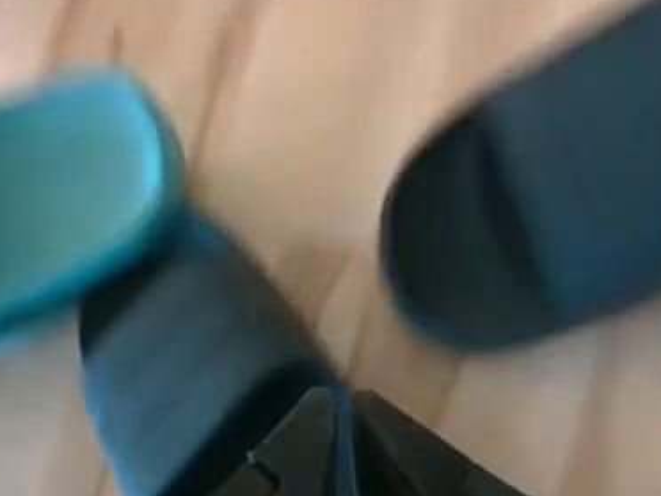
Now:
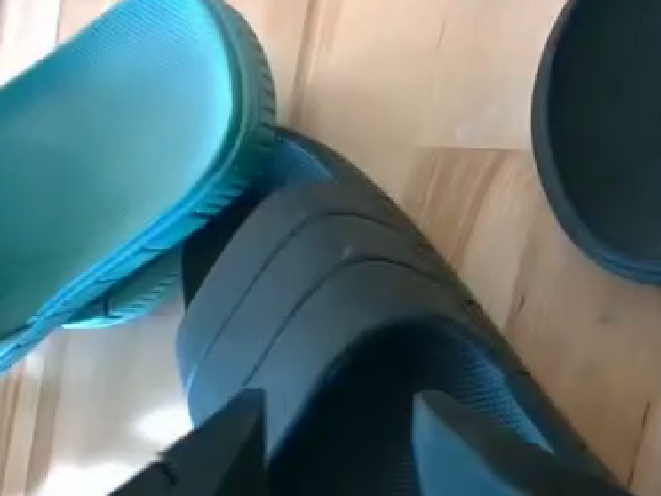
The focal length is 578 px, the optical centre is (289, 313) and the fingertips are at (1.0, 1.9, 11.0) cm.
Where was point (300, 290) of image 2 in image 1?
[218, 331]
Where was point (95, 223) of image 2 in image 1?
[1, 262]
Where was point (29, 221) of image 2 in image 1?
out of view
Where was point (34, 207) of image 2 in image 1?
out of view
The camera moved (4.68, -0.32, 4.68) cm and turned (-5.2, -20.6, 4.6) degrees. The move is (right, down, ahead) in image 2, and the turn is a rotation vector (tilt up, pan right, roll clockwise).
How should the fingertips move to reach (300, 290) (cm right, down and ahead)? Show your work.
Match in image 1: (218, 331)
Lens distortion: small
Without the rotation = (218, 331) rotated by (5.2, 20.6, -4.6) degrees = (428, 275)
Disparity in x = 428 - 300 = 128 px
Pixels from centre = 428 - 289 = 139 px
Depth = (focal length * move right - pixels from centre * move ahead) / disparity = (578 * 4.68 - 139 * 4.68) / 128 = (2705.04 - 650.52) / 128 = 2054.52 / 128 = 16.1 cm
Right of the camera = (x - centre x) * depth / focal length = (300 - 289) * 16.1 / 578 = 0.3 cm
Down from the camera = (y - centre y) * depth / focal length = (290 - 313) * 16.1 / 578 = -0.6 cm
From the fingertips = (right, down, depth) - fingertips = (0.3, -0.6, 16.1) - (1.0, 1.9, 11.0) = (-0.7, -2.5, 5.1) cm
Is that point where the fingertips would close? no
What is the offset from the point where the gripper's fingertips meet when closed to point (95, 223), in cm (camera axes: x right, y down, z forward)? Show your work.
Match in image 1: (1, 262)
Lens distortion: small
Without the rotation = (1, 262) rotated by (5.2, 20.6, -4.6) degrees = (223, 229)
Disparity in x = 223 - 95 = 128 px
Pixels from centre = 223 - 289 = -66 px
Depth = (focal length * move right - pixels from centre * move ahead) / disparity = (578 * 4.68 - (-66) * 4.68) / 128 = (2705.04 - (-308.88)) / 128 = 3013.92 / 128 = 23.5 cm
Right of the camera = (x - centre x) * depth / focal length = (95 - 289) * 23.5 / 578 = -7.9 cm
Down from the camera = (y - centre y) * depth / focal length = (223 - 313) * 23.5 / 578 = -3.7 cm
From the fingertips = (right, down, depth) - fingertips = (-7.9, -3.7, 23.5) - (1.0, 1.9, 11.0) = (-8.9, -5.6, 12.5) cm
Is that point where the fingertips would close? no
